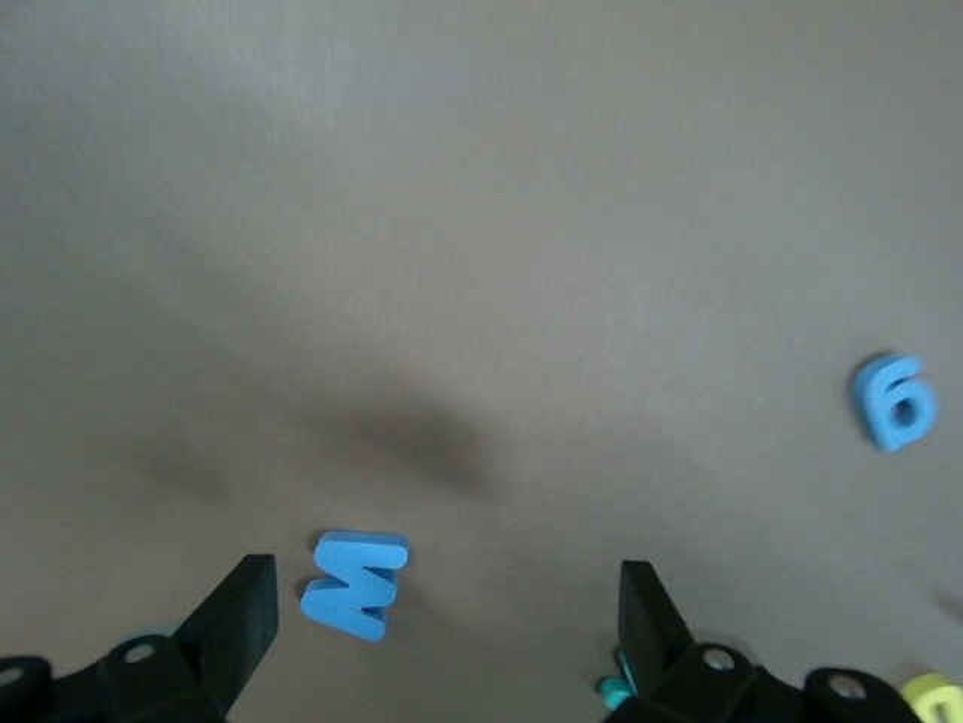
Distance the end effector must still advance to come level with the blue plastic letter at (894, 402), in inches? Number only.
2.1
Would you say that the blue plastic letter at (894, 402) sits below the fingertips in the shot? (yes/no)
No
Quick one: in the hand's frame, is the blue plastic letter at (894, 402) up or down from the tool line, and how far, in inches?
up 1.8
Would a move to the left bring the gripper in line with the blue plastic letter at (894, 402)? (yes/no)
No
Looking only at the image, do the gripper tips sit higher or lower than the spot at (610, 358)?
Lower
